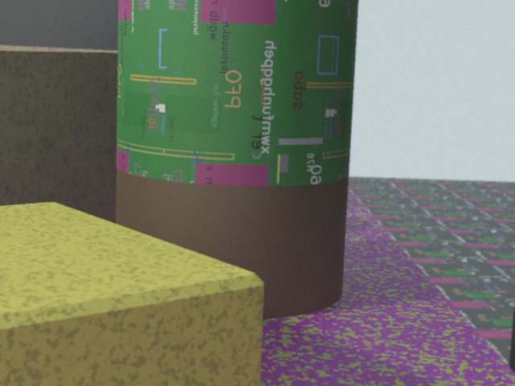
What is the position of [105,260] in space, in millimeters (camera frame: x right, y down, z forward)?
(-33, 15, 196)

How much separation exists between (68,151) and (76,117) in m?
0.014

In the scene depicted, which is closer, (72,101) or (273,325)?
(273,325)

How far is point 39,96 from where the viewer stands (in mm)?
333

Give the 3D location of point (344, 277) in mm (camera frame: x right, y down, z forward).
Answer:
(31, 30, 324)

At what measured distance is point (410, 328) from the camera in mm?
267

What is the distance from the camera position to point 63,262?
0.635 feet

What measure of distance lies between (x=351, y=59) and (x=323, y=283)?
0.229 ft

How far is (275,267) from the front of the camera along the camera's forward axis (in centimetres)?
26.9

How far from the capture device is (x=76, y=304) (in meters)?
0.164

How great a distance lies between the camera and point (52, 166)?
1.133ft

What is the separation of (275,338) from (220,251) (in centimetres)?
3.1

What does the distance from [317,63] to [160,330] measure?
116 millimetres

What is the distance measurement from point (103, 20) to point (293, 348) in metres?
0.643

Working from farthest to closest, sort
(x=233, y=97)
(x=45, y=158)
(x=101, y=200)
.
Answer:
(x=101, y=200) → (x=45, y=158) → (x=233, y=97)

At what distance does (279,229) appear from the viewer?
26.7 cm

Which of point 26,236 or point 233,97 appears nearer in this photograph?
point 26,236

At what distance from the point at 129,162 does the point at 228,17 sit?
2.18 inches

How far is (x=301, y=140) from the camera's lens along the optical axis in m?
0.266

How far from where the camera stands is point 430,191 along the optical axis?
4495mm

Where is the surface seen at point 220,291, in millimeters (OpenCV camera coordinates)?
(-7, 20, 182)

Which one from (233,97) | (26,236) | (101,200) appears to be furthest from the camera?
(101,200)
